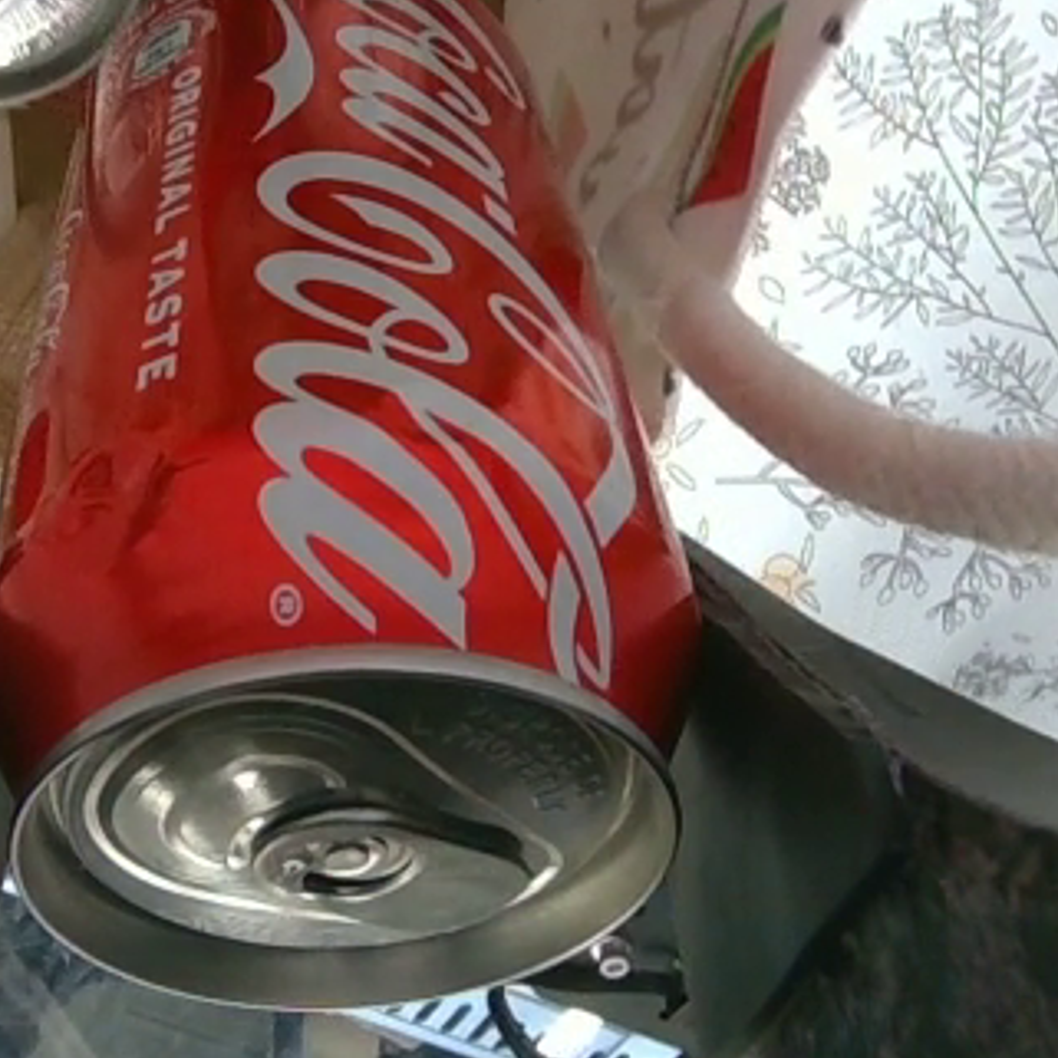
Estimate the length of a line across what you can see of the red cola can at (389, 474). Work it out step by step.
Physical span: about 5.7 cm
Opposite edges: (4, 474), (650, 474)
Apparent span = 650 - 4 = 646 px
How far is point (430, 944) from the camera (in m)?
0.12
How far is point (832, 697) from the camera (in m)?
0.09
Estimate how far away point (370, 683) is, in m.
0.09
